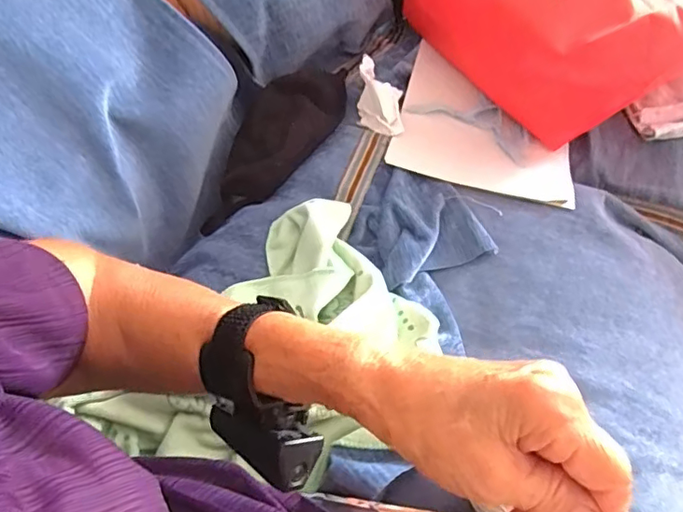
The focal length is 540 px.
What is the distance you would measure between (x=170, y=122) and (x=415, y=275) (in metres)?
0.28

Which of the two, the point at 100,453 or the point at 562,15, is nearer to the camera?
the point at 100,453

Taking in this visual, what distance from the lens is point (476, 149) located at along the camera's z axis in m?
0.57

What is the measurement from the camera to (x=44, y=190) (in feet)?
1.54

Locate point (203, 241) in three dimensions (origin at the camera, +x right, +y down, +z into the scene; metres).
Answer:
(-0.135, -0.014, 0.536)

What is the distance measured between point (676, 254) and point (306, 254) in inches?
15.02

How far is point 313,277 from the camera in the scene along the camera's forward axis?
1.509 feet

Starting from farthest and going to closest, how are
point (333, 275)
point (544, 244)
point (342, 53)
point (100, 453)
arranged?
point (342, 53) → point (544, 244) → point (333, 275) → point (100, 453)

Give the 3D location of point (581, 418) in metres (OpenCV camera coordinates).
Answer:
(0.093, 0.063, 0.207)

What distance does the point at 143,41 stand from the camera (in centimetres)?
54.1

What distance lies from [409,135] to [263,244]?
19.5cm

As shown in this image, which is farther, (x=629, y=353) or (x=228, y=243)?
(x=228, y=243)

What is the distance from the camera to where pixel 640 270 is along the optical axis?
50.6 cm

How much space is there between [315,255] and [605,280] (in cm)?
27.0

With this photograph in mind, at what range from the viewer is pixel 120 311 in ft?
1.00

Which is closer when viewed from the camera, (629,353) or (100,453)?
(100,453)

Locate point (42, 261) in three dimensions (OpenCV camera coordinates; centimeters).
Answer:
(-16.0, 0.3, 29.6)

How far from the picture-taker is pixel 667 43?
49.3 cm

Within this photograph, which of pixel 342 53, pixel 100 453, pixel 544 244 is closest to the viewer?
pixel 100 453

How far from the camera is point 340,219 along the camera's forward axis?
0.50 metres

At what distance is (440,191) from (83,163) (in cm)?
33.1

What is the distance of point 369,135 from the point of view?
1.871 feet

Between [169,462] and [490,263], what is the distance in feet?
1.03
